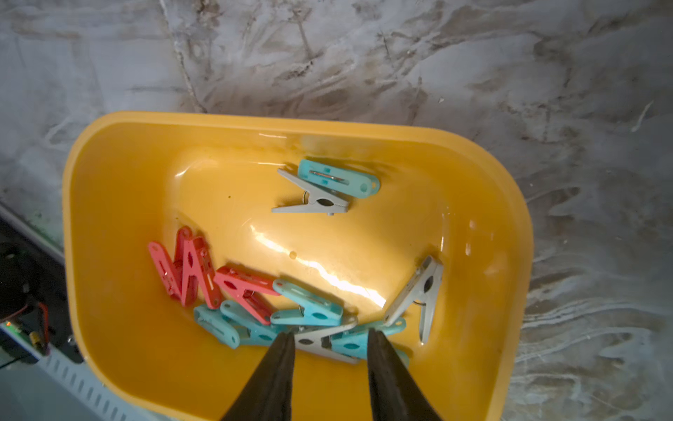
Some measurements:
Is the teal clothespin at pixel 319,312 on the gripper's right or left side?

left

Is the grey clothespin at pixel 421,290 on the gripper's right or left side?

right

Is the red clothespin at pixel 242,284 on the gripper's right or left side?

left

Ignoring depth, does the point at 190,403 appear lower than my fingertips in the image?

yes

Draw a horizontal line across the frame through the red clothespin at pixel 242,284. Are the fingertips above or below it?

below

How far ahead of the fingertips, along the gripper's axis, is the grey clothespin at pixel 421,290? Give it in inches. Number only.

2.2

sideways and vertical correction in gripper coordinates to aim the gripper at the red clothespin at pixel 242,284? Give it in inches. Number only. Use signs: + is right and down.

-2.8, 1.6

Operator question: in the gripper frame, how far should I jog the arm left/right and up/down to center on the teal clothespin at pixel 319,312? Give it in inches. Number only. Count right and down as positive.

-0.4, 2.0

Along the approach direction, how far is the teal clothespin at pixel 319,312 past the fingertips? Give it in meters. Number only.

0.061

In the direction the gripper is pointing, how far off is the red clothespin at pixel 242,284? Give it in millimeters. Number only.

75

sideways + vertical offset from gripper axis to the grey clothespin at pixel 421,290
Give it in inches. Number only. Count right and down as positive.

2.3, 1.1

